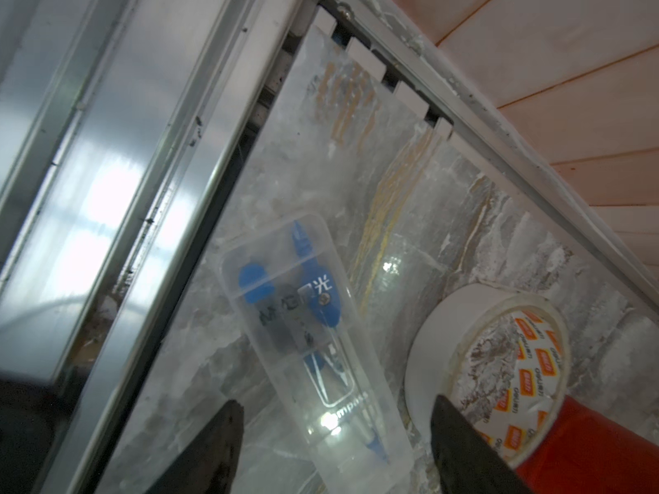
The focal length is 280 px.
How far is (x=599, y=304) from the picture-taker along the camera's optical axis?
0.615 feet

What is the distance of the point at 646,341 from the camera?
8.47 inches

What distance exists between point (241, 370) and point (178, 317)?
0.104ft

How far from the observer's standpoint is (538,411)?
0.14 metres

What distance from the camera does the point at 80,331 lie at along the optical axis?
9.4cm

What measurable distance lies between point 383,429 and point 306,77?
156 millimetres

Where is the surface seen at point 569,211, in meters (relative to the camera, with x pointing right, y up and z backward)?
(0.208, 0.029, -0.235)

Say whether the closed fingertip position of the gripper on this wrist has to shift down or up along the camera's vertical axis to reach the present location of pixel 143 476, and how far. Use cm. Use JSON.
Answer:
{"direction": "down", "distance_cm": 3.0}

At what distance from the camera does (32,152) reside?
0.281ft

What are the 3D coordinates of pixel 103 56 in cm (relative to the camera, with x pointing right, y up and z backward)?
(-7.0, 5.5, -8.8)

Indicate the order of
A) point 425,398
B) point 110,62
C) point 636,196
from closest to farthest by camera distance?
point 110,62 < point 425,398 < point 636,196

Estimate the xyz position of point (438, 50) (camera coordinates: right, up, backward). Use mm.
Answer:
(67, 113, -170)

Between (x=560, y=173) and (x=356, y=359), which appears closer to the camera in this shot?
(x=356, y=359)

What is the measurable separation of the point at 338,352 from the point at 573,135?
0.20 meters

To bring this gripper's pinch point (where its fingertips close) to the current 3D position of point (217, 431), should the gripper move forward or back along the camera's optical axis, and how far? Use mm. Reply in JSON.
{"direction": "back", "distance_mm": 17}

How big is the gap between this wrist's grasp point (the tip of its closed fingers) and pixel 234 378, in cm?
4.5

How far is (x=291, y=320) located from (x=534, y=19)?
0.570 ft

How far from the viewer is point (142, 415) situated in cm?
10.3

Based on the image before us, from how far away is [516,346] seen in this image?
16.2cm

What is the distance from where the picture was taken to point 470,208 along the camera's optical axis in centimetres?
14.0

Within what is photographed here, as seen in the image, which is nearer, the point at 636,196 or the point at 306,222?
the point at 306,222

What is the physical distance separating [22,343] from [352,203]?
12.1cm

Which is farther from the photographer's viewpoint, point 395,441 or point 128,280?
point 395,441

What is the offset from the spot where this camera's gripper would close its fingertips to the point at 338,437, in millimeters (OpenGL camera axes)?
(3, -33, -38)

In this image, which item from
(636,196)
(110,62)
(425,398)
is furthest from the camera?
(636,196)

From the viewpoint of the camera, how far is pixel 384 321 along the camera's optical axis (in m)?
0.13

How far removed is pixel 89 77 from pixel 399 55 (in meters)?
0.15
